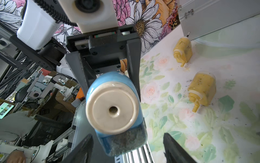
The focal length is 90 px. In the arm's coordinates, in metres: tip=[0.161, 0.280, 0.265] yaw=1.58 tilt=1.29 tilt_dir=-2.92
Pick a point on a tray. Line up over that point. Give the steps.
Tray: pixel (126, 139)
Spot straight below the gripper: (136, 141)
Gap right in the image ≈ -0.009 m
Gap up in the image ≈ 0.002 m
Image right, in the arm's axes = (cos(yaw), sin(yaw)) = (cos(1.58), sin(1.58)) = (-0.009, 1.000)
Image up, in the arm's axes = (-sin(yaw), cos(yaw)) = (-1.000, -0.009)
Move = gap right × image right + gap up × image up = -0.009 × (-0.009, 1.000) + 0.002 × (-1.000, -0.009) = (-0.002, -0.009) m
Target = tip + move = (0.161, 0.280) + (-0.002, -0.009) = (0.159, 0.271) m
Distance to move = √((-0.002)² + (-0.009)²) = 0.009 m
Lined up to begin with (within 0.02 m)? 0.009 < 0.02, so yes
